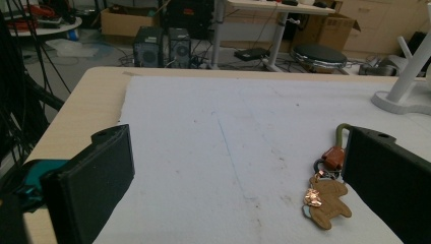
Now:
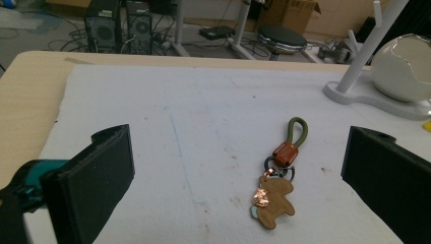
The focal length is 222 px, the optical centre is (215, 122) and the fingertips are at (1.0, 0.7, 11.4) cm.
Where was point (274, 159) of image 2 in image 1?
[324, 162]
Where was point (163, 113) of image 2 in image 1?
[210, 117]
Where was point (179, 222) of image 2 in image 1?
[231, 214]
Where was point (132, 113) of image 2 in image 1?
[183, 116]
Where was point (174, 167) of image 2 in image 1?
[223, 164]
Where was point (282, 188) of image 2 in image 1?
[335, 190]
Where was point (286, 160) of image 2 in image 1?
[337, 163]
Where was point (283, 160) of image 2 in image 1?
[333, 163]
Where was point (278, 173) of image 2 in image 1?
[329, 175]
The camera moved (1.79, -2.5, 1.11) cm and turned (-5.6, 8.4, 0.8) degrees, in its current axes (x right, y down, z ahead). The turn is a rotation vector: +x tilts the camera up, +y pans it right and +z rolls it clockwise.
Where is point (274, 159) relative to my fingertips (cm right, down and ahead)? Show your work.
Same point in image 1: (324, 162)
Lens distortion: small
Corrected for the turn = (324, 162) rotated by (5.6, -8.4, -0.8) degrees = (285, 137)
Disparity in y = 137 − 159 = -22 px
Pixels from centre = 137 − 122 = 15 px
Depth = (focal length × move down − pixels from centre × move ahead) / disparity = (222 × (-2.5) − 15 × 1.11) / (-22) = (-555 − 16.65) / (-22) = -571.65 / (-22) = 26.0 cm
Right of the camera = (x − centre x) × depth / focal length = (274 − 215) × 26.0 / 222 = 6.9 cm
Down from the camera = (y − centre y) × depth / focal length = (159 − 122) × 26.0 / 222 = 4.3 cm
Offset = (right, down, depth) − fingertips = (6.9, 4.3, 26.0) − (1.0, 0.7, 11.4) = (5.9, 3.6, 14.6) cm
If I closed now, would that point be between the fingertips? no
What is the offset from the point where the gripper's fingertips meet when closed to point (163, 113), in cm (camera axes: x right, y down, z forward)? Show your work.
Same point in image 1: (210, 117)
Lens distortion: small
Corrected for the turn = (210, 117) rotated by (5.6, -8.4, -0.8) degrees = (177, 95)
Disparity in y = 95 − 113 = -18 px
Pixels from centre = 95 − 122 = -27 px
Depth = (focal length × move down − pixels from centre × move ahead) / disparity = (222 × (-2.5) − (-27) × 1.11) / (-18) = (-555 − (-29.97)) / (-18) = -525.03 / (-18) = 29.2 cm
Right of the camera = (x − centre x) × depth / focal length = (163 − 215) × 29.2 / 222 = -6.8 cm
Down from the camera = (y − centre y) × depth / focal length = (113 − 122) × 29.2 / 222 = -1.2 cm
Offset = (right, down, depth) − fingertips = (-6.8, -1.2, 29.2) − (1.0, 0.7, 11.4) = (-7.8, -1.9, 17.8) cm
If I closed now, would that point be between the fingertips? no
